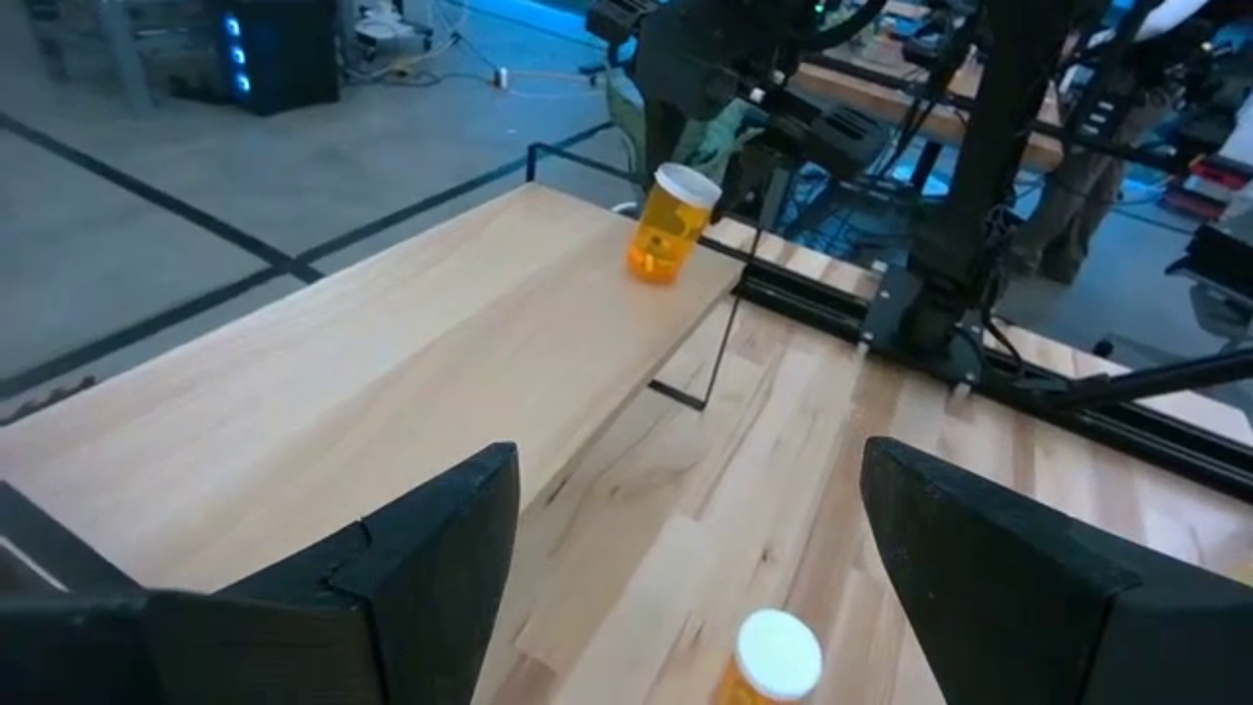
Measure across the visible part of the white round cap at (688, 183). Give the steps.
Actual size ~ 4.3 cm
Edges: (660, 165), (715, 202)
Size in the image = sqrt((715 - 660)**2 + (202 - 165)**2) = 66 px
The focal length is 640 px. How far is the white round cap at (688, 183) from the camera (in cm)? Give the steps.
Distance = focal length * actual size / size in the image = 640 * 4.3 / 66 = 41.7 cm
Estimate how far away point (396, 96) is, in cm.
341.3
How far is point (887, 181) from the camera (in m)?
3.016
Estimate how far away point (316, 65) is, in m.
3.054
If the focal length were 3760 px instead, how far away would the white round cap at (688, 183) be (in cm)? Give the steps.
Distance = focal length * actual size / size in the image = 3760 * 4.3 / 66 = 245.0 cm
